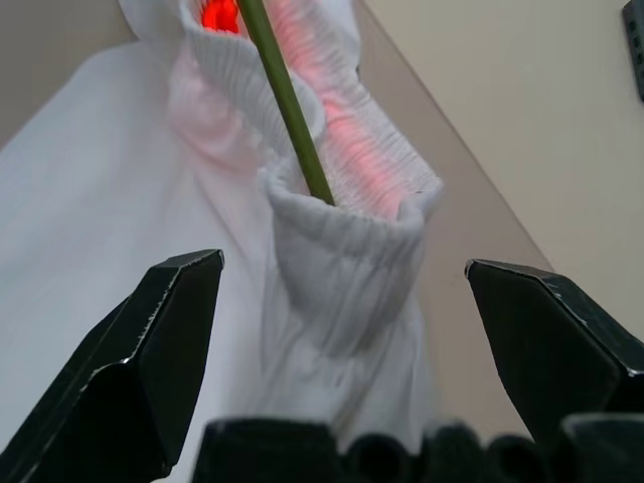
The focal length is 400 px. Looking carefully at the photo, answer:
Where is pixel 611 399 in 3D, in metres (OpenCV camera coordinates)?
(0.043, 0.024, 0.058)

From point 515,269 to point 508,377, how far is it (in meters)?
0.023

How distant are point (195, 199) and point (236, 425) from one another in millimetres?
185

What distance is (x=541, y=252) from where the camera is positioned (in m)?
0.281

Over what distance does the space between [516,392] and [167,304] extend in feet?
0.230

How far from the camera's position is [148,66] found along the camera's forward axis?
0.240 meters

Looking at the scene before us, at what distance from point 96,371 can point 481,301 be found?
84 mm

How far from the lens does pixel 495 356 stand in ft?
0.292

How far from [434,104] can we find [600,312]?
25.6cm

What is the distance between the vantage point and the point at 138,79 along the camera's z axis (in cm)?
23.6

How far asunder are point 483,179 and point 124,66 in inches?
9.59

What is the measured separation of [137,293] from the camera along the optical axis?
0.231ft

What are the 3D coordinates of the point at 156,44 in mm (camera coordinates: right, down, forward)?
(-99, -120, 241)

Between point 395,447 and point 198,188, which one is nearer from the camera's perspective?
point 395,447

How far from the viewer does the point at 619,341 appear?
0.061 m

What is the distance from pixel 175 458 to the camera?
0.068 meters

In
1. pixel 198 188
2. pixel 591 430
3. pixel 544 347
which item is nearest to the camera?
pixel 591 430

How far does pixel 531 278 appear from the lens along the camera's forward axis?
77 mm

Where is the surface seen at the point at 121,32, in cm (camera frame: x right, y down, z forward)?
(-12.1, -12.8, 24.2)

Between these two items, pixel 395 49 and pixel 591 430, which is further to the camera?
pixel 395 49

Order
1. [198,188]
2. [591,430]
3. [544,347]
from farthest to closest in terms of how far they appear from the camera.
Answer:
1. [198,188]
2. [544,347]
3. [591,430]

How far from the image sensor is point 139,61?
0.786 ft
